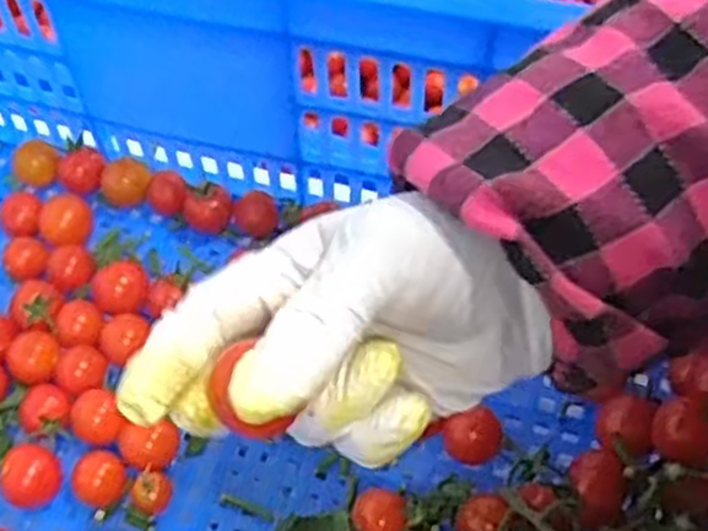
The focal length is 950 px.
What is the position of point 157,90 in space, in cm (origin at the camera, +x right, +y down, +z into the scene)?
(-9.8, -8.8, 47.0)

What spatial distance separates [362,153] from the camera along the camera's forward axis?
472 mm

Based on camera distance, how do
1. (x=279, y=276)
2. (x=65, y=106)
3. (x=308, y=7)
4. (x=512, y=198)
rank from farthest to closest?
1. (x=65, y=106)
2. (x=308, y=7)
3. (x=279, y=276)
4. (x=512, y=198)

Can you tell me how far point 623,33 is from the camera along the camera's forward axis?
0.909 feet

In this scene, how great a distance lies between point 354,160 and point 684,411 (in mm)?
191

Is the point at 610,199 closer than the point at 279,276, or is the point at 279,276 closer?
the point at 610,199

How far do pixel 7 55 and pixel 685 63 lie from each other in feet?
1.15

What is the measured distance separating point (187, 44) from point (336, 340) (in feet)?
0.75

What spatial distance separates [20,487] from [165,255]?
15.5 centimetres

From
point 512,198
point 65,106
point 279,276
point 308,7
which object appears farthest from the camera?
point 65,106

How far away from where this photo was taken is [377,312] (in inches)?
10.18

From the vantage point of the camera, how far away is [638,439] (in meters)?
0.42

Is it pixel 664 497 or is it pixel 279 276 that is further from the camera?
pixel 664 497

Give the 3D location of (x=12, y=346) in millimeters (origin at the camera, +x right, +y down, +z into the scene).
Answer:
(-167, 40, 458)

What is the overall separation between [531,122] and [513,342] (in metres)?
0.06

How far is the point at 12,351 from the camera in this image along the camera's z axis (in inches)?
18.01

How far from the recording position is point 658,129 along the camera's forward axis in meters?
0.26

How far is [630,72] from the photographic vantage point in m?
0.27

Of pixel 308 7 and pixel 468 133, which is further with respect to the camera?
pixel 308 7

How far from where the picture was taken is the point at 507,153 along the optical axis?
26.5 cm

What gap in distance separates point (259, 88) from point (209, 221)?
91 mm

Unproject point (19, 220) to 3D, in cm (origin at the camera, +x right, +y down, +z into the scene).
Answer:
(-18.2, -2.5, 50.8)

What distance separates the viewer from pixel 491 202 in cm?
25.5
